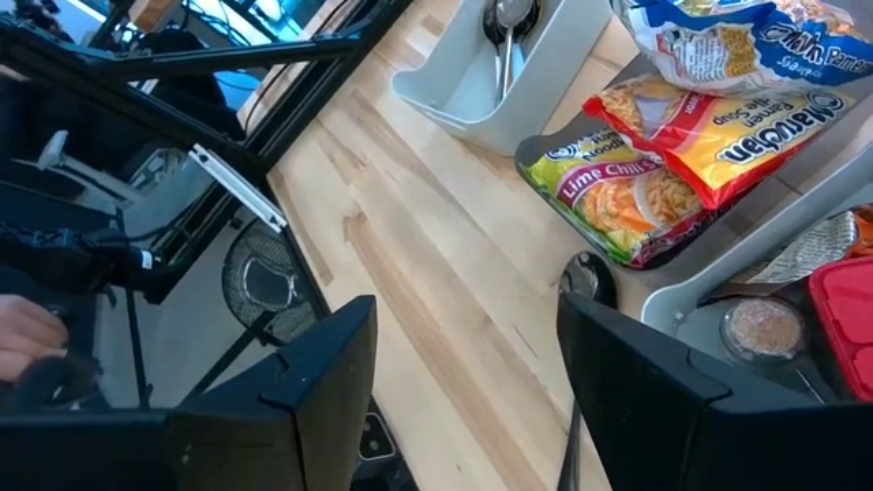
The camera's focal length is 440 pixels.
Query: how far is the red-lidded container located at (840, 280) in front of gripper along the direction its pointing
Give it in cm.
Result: ~9.2 cm.
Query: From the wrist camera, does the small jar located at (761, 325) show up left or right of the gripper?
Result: Right.
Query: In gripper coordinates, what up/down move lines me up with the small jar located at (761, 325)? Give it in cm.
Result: Down 6.8 cm.
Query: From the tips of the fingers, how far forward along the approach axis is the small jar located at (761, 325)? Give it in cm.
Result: ~10.8 cm.
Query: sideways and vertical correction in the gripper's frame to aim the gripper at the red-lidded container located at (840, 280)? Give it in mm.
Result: Right 182 mm, down 34 mm.
